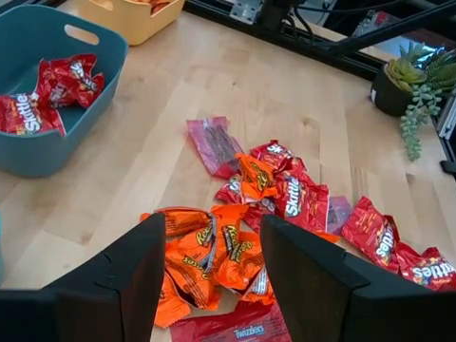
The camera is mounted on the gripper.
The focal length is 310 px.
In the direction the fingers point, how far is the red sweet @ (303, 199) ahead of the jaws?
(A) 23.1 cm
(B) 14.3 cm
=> A
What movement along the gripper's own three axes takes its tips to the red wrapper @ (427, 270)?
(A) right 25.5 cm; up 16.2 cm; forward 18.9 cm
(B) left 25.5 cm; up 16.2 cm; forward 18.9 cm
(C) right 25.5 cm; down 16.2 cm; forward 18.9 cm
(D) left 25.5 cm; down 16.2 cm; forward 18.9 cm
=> C
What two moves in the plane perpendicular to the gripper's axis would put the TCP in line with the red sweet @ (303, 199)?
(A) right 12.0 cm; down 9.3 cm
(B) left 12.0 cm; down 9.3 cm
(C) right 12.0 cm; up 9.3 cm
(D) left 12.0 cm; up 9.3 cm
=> A
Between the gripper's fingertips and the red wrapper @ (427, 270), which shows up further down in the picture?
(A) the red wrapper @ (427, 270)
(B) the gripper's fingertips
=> A
